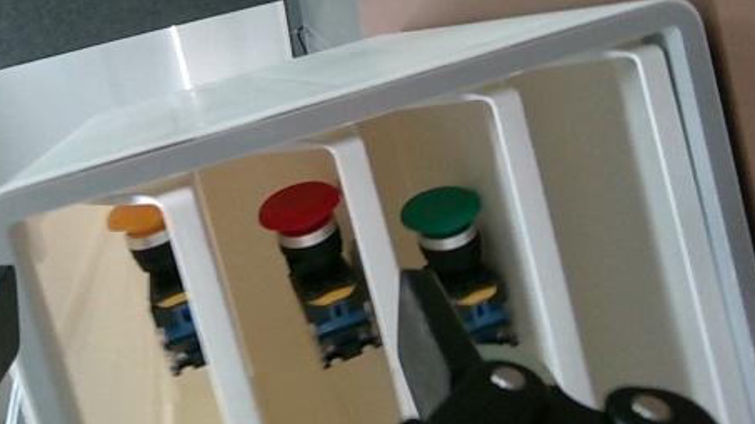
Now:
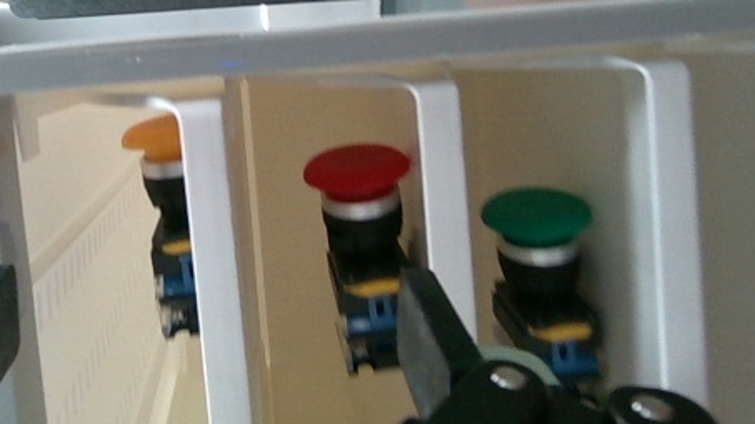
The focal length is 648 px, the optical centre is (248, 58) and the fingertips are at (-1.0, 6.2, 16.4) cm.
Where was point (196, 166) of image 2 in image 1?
[182, 239]
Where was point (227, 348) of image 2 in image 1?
[231, 370]
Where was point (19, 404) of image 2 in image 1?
out of view
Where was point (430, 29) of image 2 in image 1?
[333, 105]
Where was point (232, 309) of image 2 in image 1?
[228, 339]
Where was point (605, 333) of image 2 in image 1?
[507, 289]
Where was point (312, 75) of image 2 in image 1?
[253, 154]
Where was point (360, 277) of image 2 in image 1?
[319, 291]
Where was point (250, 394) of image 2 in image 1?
[255, 403]
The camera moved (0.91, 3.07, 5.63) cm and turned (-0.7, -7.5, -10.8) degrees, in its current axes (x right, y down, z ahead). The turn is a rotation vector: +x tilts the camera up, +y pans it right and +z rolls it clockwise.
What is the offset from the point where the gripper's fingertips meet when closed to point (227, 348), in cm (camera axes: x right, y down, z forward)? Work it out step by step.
Same point in image 1: (231, 370)
Lens distortion: small
Without the rotation = (231, 370) rotated by (0.7, 7.5, 10.8) degrees = (258, 359)
Disparity in x = 258 - 227 = 31 px
Pixels from centre = 258 - 248 = 10 px
Depth = (focal length * move right - pixels from centre * move ahead) / disparity = (648 * 0.91 - 10 * 5.63) / 31 = (589.68 - 56.3) / 31 = 533.38 / 31 = 17.2 cm
Right of the camera = (x - centre x) * depth / focal length = (227 - 248) * 17.2 / 648 = -0.6 cm
Down from the camera = (y - centre y) * depth / focal length = (348 - 58) * 17.2 / 648 = 7.7 cm
Offset = (right, down, depth) - fingertips = (-0.6, 7.7, 17.2) - (-1.0, 6.2, 16.4) = (0.4, 1.5, 0.8) cm
Would closing now pinch that exact spot? maybe
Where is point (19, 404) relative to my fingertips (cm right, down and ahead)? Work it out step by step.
Same point in image 1: out of view, so can't triangulate
Estimated depth ≈ 18.6 cm
Right of the camera = (x - centre x) * depth / focal length = (19 - 248) * 18.6 / 648 = -6.6 cm
Down from the camera = (y - centre y) * depth / focal length = (404 - 58) * 18.6 / 648 = 9.9 cm
Offset = (right, down, depth) - fingertips = (-6.6, 9.9, 18.6) - (-1.0, 6.2, 16.4) = (-5.6, 3.7, 2.2) cm
Would closing now pinch that exact spot? no
